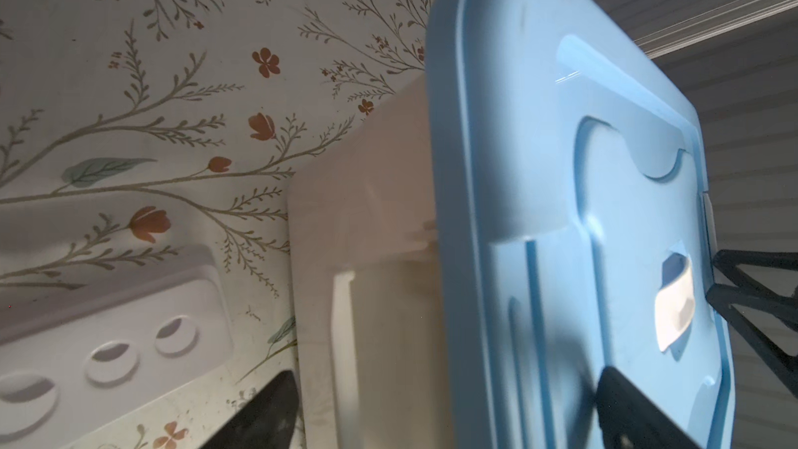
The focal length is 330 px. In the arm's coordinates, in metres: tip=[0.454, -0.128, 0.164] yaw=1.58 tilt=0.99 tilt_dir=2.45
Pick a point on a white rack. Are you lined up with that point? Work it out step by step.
White rack: at (98, 352)
Going straight down, the gripper lands at: (442, 390)
Gap right in the image ≈ -0.069 m
Gap up in the image ≈ 0.007 m
Image right, in the arm's axes = (cos(yaw), sin(yaw)) = (cos(1.58), sin(1.58)) = (-0.009, 1.000)
Image up, in the arm's axes = (-sin(yaw), cos(yaw)) = (-1.000, -0.009)
Move = gap right · image right + gap up · image up = -0.069 · (-0.009, 1.000) + 0.007 · (-1.000, -0.009) = (-0.006, -0.069) m
New position = tip + move = (0.454, -0.128) + (-0.006, -0.069) = (0.448, -0.197) m
Distance to move = √((-0.006)² + (-0.069)²) = 0.069 m
Lined up (within 0.02 m)? 0.069 ≥ 0.02, so no
